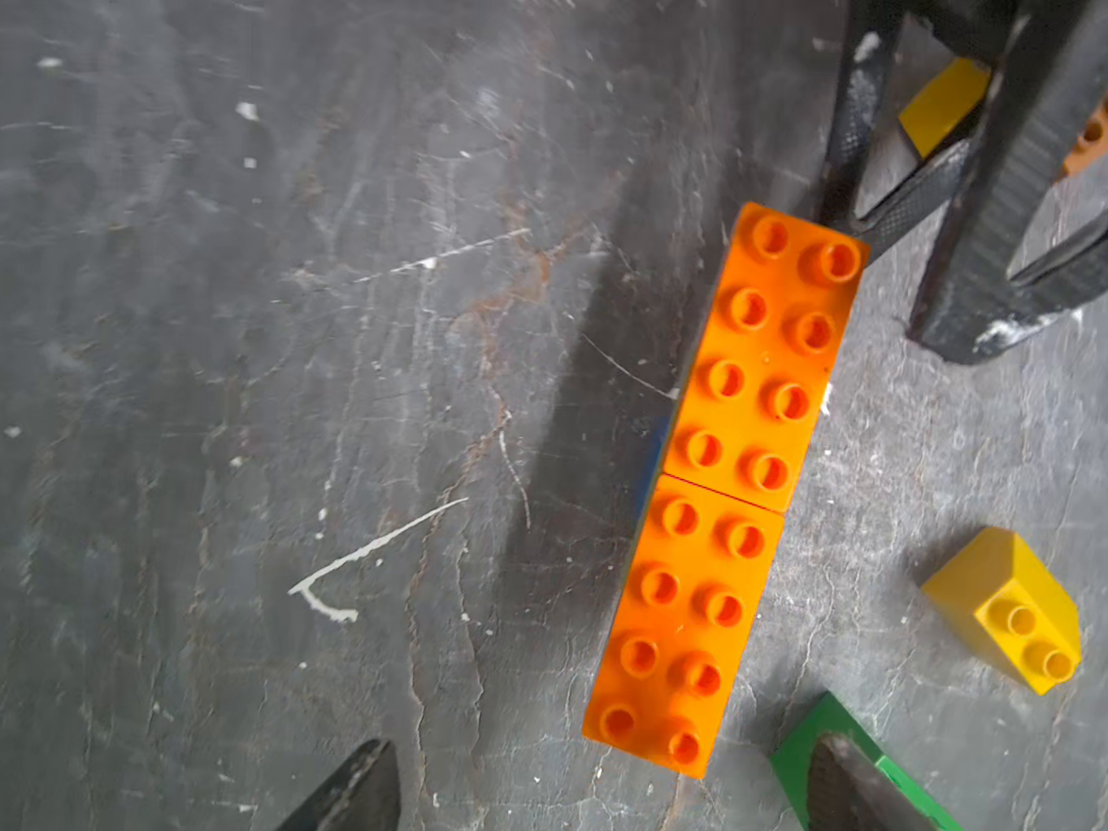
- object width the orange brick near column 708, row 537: 3.1 cm
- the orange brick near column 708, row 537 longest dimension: 6.2 cm
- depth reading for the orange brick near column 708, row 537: 12.8 cm
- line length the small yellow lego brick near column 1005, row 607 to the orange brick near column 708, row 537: 10.0 cm
